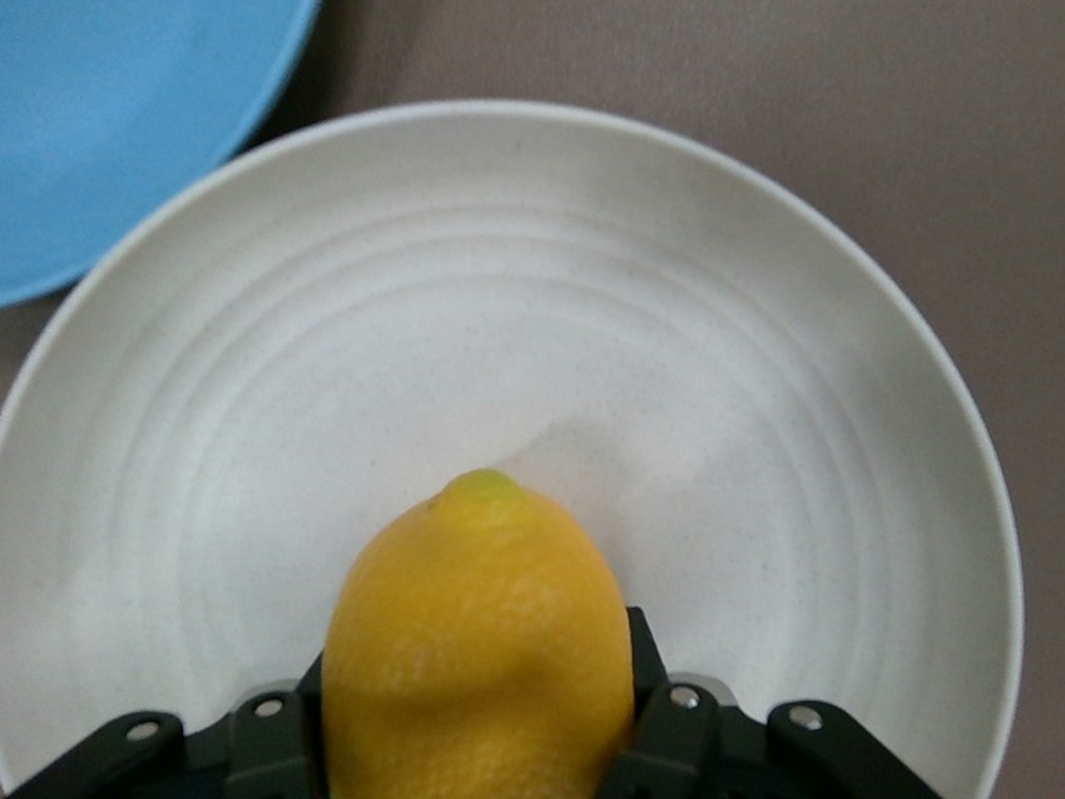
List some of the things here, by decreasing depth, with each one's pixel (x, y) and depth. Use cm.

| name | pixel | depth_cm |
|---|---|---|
| white plate | [771, 453] | 14.9 |
| blue plate | [110, 109] | 14.1 |

